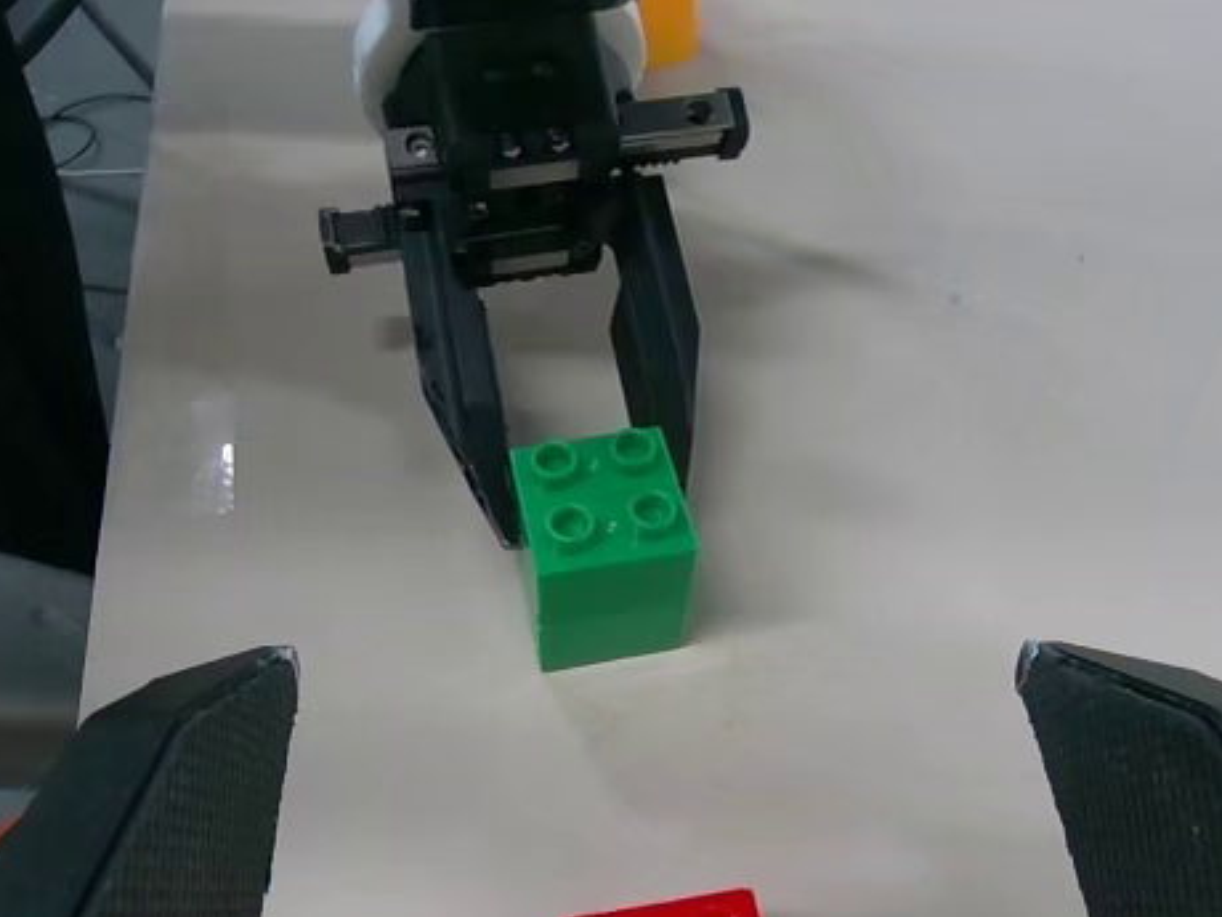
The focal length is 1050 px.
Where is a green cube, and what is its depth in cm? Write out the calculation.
Location: (607, 519)
Opposite edges: (595, 436), (626, 655)
Span in pixels = √((626 − 595)² + (655 − 436)²) = 221 px
Physical span ≈ 4.3 cm
Distance from the camera = focal length × physical span ÷ span in pixels = 1050 × 4.3 ÷ 221 = 20.4 cm
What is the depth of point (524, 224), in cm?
22.8
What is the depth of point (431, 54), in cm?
21.0
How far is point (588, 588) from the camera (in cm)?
18.8
